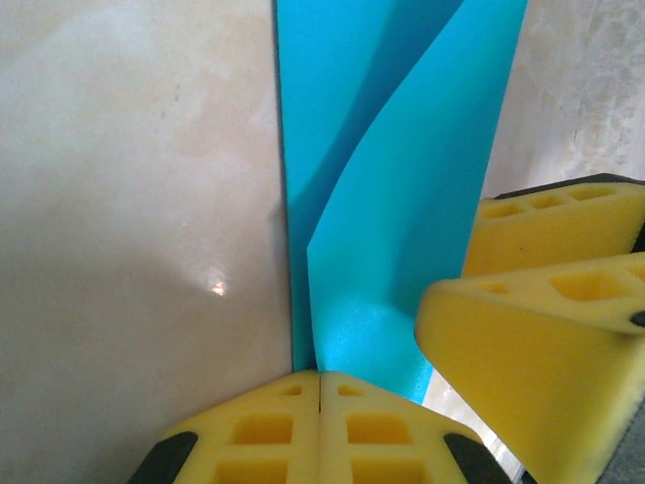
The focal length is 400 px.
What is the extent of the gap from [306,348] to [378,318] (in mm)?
18

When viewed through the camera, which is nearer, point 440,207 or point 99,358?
point 99,358

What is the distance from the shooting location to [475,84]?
0.086 m

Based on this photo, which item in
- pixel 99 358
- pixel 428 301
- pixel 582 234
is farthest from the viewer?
pixel 582 234

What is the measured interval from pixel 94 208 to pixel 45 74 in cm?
1.7

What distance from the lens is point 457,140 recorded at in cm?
8.8

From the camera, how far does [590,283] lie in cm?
7.4

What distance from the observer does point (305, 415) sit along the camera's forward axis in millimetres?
70

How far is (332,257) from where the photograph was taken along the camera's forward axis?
82mm

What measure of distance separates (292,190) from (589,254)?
8.4 cm

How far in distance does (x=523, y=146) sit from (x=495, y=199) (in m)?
0.050

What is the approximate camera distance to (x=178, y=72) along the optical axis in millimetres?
58

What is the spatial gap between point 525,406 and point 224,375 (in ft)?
0.177

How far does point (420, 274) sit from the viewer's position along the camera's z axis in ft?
0.318

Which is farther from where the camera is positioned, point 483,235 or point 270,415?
point 483,235

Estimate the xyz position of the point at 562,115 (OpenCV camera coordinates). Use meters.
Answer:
(0.112, -0.059, 0.187)

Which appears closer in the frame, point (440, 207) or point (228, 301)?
point (228, 301)

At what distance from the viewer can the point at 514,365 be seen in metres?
0.069

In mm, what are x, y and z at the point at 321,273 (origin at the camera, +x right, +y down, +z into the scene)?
(0, 7, 82)

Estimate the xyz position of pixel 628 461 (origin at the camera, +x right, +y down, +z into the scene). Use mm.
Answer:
(47, 34, 61)

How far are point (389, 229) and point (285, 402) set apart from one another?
0.042 metres

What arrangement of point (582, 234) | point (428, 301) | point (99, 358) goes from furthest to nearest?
point (582, 234) > point (428, 301) > point (99, 358)

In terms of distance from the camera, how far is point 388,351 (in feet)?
0.322
